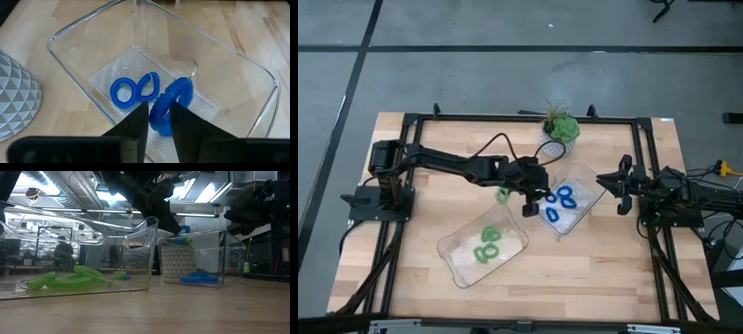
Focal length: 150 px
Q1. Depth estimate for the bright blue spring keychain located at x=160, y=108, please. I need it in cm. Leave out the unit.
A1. 10.7

